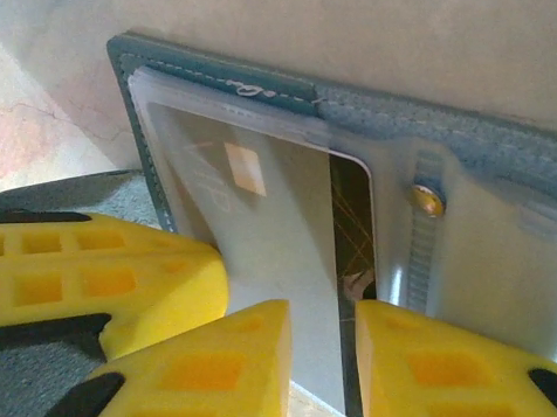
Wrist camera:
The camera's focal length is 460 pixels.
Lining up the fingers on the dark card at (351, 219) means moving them 0.5 centimetres right and 2.6 centimetres up.
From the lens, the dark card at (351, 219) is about 8.0 centimetres away.
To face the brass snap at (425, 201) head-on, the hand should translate 1.5 centimetres right and 3.4 centimetres up.
